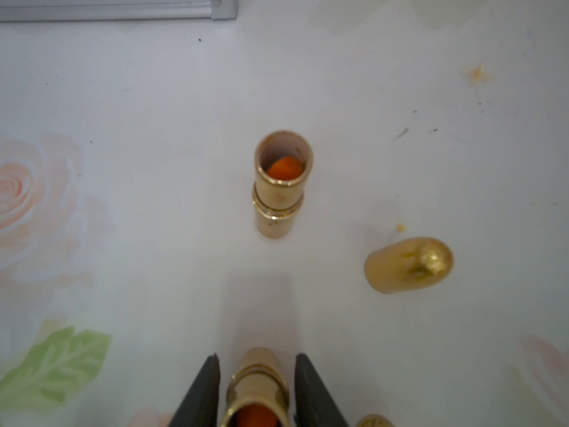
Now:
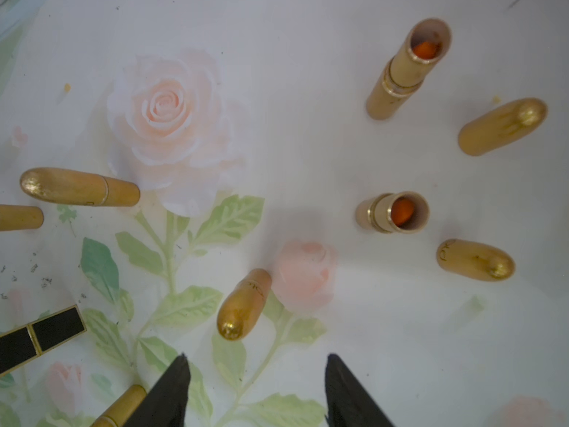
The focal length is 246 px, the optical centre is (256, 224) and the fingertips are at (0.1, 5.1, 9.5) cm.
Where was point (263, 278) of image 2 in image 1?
out of view
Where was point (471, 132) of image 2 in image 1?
[376, 267]
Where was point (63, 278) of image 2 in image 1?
out of view
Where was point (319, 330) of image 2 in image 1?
out of view
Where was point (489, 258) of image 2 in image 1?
out of view
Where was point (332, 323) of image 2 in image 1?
out of view
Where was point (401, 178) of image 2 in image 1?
[302, 314]
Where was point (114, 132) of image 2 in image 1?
out of view
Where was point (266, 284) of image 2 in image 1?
out of view
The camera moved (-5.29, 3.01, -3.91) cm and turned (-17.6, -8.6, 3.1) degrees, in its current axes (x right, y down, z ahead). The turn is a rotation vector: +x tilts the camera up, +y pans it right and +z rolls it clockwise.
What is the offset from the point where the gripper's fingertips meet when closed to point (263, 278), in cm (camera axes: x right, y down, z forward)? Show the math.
Match in image 1: out of view, so can't triangulate
Estimated depth ~ 16.1 cm
Right of the camera ~ 0.5 cm
Down from the camera ~ 3.3 cm
From the fingertips = (right, down, depth) - fingertips = (0.5, 3.3, 16.1) - (0.1, 5.1, 9.5) = (0.4, -1.8, 6.6) cm
Between the fingers? no
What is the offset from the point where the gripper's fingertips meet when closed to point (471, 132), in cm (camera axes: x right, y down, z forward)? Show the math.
Match in image 1: (376, 267)
Lens distortion: small, but non-square pixels can throw off triangulation
Estimated depth ~ 13.8 cm
Right of the camera ~ 12.1 cm
Down from the camera ~ -4.8 cm
From the fingertips = (right, down, depth) - fingertips = (12.1, -4.8, 13.8) - (0.1, 5.1, 9.5) = (12.0, -9.9, 4.3) cm
Between the fingers? no
